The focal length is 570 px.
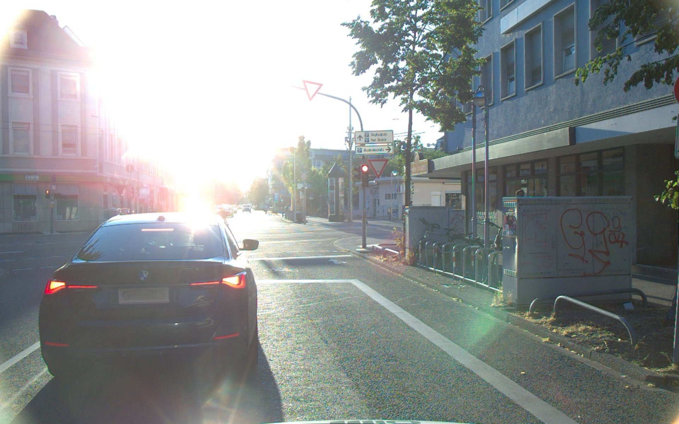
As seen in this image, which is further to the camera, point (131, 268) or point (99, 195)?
point (99, 195)

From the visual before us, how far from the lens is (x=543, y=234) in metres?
8.89

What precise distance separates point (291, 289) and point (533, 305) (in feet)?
15.0

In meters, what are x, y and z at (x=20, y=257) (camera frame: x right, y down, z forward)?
(-11.35, 1.65, 19.99)

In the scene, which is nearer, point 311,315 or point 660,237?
point 311,315

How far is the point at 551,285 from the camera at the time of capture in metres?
8.91

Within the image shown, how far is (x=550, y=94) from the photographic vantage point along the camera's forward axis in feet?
56.1

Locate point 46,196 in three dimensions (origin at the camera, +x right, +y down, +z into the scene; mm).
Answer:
(-20305, -784, 38849)

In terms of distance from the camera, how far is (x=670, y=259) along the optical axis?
1356 centimetres

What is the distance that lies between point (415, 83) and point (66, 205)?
32.2 meters

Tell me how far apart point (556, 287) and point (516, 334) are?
2088 mm

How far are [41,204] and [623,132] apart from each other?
37.7 metres

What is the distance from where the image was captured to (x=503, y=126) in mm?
20373

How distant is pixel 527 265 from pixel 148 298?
6.20m

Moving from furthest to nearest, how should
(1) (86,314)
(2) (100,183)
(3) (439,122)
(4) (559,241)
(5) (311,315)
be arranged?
(2) (100,183) → (3) (439,122) → (4) (559,241) → (5) (311,315) → (1) (86,314)

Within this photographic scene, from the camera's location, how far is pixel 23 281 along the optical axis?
13108 mm

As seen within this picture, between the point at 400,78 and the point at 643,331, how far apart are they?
1037 centimetres

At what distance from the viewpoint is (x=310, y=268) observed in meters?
15.1

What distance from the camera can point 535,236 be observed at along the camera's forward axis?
8.87 metres

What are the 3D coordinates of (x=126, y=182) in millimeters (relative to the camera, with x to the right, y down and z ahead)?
(-18191, -2082, 47409)

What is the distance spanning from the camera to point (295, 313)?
27.7ft

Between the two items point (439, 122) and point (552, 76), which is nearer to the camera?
point (552, 76)

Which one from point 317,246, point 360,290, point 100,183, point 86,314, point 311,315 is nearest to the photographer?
point 86,314
